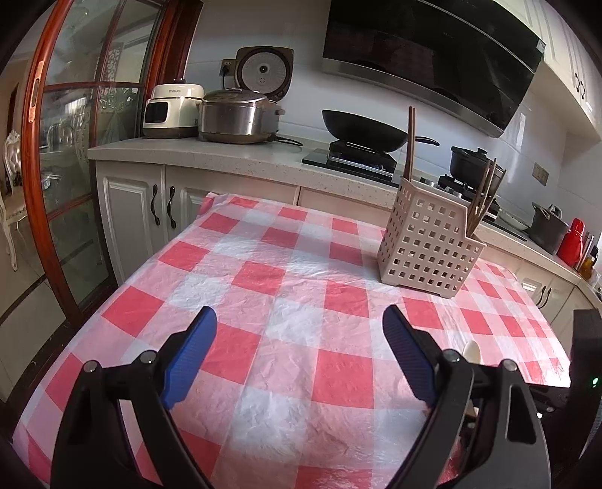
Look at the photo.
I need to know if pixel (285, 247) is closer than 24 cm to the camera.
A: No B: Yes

A

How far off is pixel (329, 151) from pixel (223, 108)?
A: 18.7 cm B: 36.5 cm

B

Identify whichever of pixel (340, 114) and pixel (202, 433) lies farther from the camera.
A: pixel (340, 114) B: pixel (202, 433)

A

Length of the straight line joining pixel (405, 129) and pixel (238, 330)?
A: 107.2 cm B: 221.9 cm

A

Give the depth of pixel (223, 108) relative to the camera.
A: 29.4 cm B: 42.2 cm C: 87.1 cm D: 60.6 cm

D

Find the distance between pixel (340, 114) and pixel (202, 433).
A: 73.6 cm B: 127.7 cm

A

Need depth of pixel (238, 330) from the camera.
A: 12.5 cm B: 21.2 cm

B

